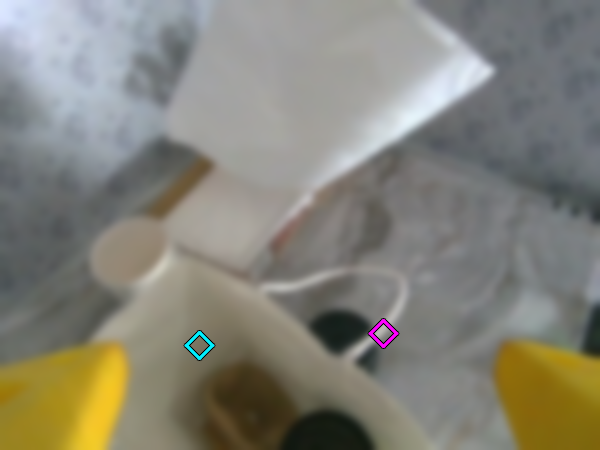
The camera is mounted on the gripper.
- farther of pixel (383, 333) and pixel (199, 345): pixel (383, 333)
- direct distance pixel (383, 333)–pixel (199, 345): 260 mm
